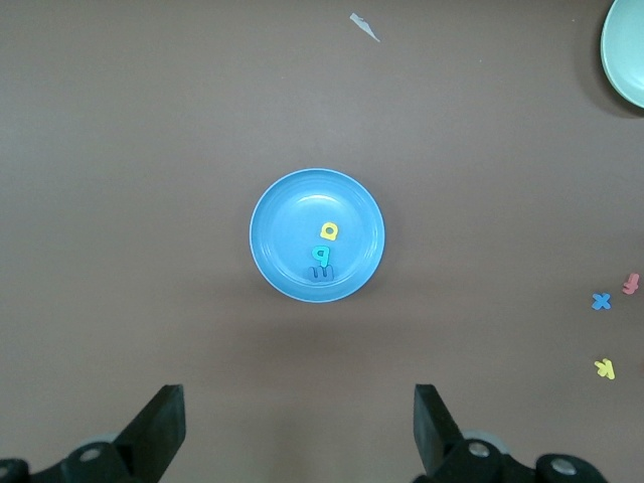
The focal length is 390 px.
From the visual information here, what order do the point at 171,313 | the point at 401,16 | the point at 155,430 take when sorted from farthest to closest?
1. the point at 171,313
2. the point at 401,16
3. the point at 155,430

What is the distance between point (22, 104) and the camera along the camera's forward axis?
1.874ft

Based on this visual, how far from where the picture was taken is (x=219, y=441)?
64.3cm

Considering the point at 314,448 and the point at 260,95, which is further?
the point at 314,448

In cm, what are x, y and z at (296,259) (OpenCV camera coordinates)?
(-4.3, 2.0, 58.9)

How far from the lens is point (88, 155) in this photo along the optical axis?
0.580m

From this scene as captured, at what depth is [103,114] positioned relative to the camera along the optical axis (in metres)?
0.572

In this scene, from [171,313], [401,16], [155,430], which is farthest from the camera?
[171,313]

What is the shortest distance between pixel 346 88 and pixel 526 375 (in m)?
0.528

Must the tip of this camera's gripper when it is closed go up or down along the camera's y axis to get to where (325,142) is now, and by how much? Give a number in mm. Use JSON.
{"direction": "up", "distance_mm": 215}

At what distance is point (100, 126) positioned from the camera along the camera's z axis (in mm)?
574

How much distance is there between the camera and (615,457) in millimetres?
637

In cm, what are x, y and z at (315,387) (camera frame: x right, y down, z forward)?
(-1.5, 22.9, 62.7)

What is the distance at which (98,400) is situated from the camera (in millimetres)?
636

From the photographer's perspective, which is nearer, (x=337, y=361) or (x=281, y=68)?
(x=281, y=68)

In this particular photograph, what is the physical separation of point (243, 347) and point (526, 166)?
0.514 m

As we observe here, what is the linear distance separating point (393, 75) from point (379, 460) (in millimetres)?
607

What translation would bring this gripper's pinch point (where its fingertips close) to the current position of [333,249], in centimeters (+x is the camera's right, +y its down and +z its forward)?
(2.3, -5.8, 42.3)

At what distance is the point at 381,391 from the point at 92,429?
48.5 centimetres

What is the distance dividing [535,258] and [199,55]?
1.915 feet

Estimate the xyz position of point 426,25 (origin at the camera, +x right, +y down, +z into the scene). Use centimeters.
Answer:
(14.4, -31.3, 55.0)

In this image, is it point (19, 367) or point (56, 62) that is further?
point (19, 367)

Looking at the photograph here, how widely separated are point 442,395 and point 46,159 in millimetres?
715

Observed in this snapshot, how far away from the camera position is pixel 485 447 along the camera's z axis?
0.340 feet

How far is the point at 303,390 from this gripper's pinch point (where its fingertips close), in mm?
495

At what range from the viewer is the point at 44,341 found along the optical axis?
623 mm

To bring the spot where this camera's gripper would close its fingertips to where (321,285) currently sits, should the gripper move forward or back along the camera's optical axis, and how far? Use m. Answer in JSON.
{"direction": "forward", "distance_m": 0.426}
